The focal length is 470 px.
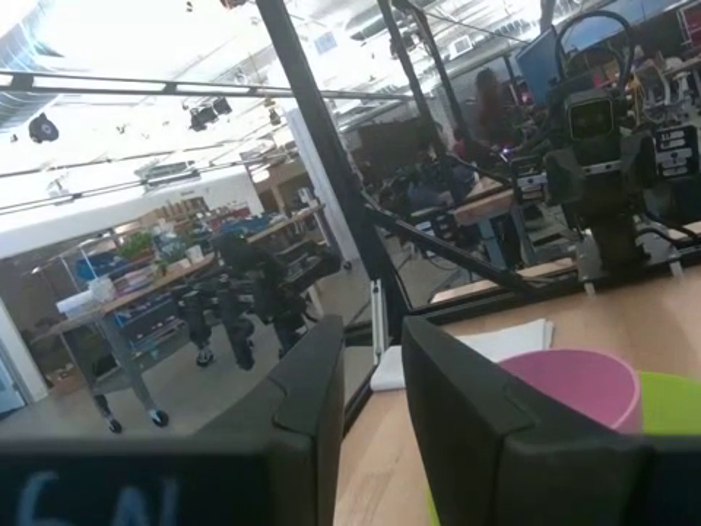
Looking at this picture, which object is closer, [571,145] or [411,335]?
[411,335]

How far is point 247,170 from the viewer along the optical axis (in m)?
5.192

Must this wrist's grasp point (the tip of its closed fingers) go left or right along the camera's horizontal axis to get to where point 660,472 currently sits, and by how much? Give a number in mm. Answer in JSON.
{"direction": "right", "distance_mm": 17}

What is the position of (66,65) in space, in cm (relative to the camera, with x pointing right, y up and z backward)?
(-193.2, 134.6, -311.0)

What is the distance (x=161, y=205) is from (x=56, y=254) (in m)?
1.156

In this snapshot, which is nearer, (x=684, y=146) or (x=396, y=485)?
(x=396, y=485)

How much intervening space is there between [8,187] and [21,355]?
1.672 metres

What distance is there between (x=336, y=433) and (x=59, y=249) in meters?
5.493

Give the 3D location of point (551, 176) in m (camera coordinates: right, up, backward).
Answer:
(0.231, 0.100, -0.551)

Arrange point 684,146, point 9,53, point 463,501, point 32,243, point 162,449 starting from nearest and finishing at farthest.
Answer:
point 162,449 → point 463,501 → point 684,146 → point 9,53 → point 32,243

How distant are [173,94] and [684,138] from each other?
3.610 m

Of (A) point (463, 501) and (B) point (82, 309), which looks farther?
(B) point (82, 309)

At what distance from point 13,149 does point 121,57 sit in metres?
1.935

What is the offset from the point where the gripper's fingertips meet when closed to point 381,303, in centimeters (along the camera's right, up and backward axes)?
(4.6, -5.0, -69.7)

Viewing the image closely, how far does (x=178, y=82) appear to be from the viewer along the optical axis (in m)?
3.498

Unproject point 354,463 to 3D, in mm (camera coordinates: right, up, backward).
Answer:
(4, -219, -514)

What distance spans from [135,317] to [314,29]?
3082 millimetres

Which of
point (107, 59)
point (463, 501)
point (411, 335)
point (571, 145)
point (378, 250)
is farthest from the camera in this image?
point (107, 59)

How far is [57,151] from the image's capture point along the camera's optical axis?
15.045 feet

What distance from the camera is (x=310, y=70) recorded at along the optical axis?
77.6cm

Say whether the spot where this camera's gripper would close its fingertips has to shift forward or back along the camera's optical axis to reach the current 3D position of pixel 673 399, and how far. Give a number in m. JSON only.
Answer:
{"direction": "forward", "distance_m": 0.287}

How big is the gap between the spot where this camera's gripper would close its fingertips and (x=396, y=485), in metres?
0.396

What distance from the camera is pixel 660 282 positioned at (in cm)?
63.7

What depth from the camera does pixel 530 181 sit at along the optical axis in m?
0.575

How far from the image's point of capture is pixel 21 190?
176.86 inches

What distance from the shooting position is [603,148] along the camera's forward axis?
1.799ft

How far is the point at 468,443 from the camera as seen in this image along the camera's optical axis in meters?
0.071
